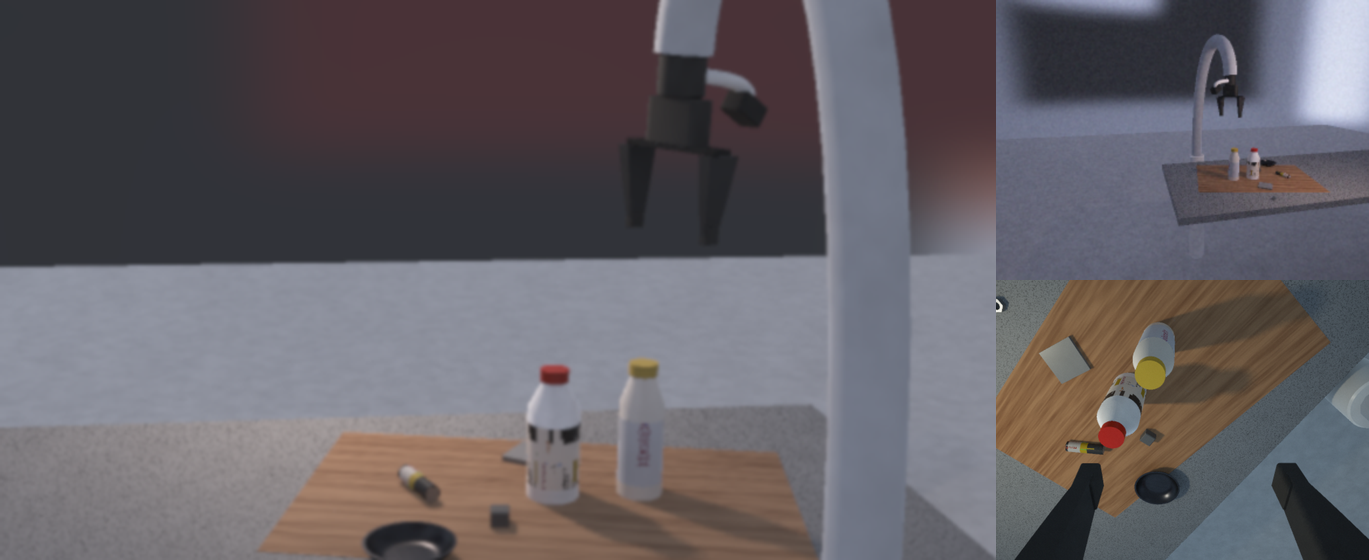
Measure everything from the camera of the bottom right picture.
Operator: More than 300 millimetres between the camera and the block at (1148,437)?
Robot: yes
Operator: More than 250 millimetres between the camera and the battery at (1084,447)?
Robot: yes
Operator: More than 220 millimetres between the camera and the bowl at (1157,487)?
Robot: yes
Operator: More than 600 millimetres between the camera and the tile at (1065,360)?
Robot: no
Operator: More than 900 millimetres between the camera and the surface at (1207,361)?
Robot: no
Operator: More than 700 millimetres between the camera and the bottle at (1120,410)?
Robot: no
